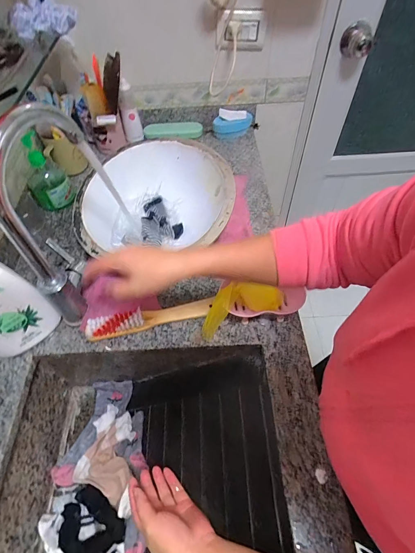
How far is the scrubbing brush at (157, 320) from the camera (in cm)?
54.4
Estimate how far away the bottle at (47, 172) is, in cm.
69.0
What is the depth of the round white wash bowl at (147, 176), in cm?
71.0
